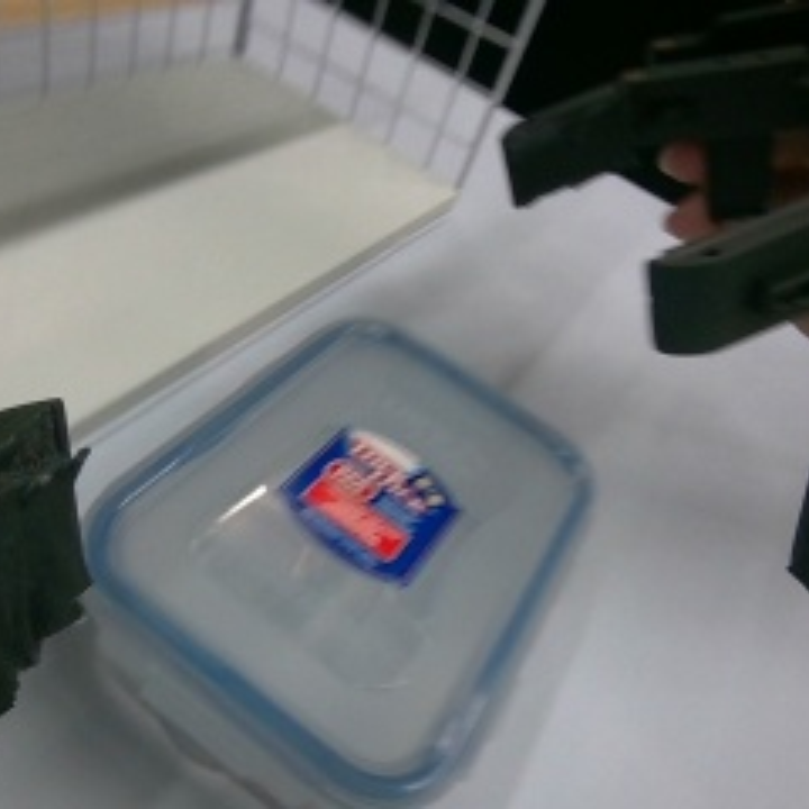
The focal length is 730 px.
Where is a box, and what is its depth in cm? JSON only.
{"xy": [338, 541], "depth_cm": 16.2}
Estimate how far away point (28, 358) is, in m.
0.220
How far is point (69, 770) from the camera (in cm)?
16.1
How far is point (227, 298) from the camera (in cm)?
26.6
